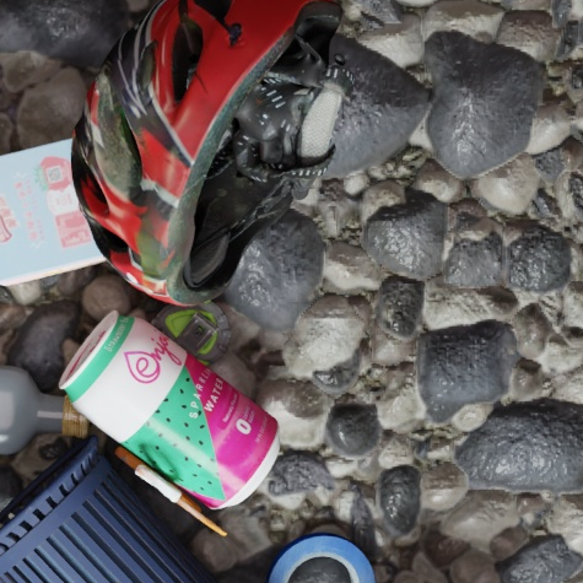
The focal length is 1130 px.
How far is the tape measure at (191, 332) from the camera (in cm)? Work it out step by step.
Edges: (163, 307), (224, 353)
Actual size ≈ 6.1 cm
Size in the image = √((224 − 163)² + (353 − 307)²) = 76 px
Depth = focal length × actual size ÷ size in the image = 1130 × 6.1 ÷ 76 = 90.7 cm
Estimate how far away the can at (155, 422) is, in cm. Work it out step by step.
Edges: (82, 344), (264, 482)
Actual size ≈ 17.8 cm
Size in the image = √((264 − 82)² + (482 − 344)²) = 228 px
Depth = focal length × actual size ÷ size in the image = 1130 × 17.8 ÷ 228 = 88.2 cm
